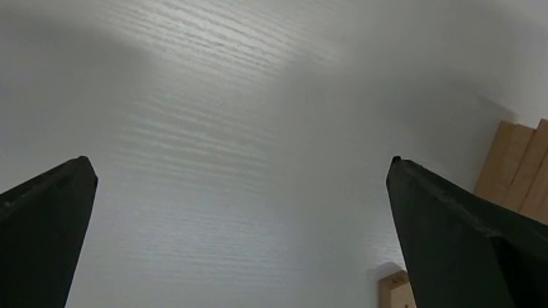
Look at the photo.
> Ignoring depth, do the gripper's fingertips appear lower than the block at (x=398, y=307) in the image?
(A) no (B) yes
A
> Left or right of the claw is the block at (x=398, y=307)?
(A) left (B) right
B
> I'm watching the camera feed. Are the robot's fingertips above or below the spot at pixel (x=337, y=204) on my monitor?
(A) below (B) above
B
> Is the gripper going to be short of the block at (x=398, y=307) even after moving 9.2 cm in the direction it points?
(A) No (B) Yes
A
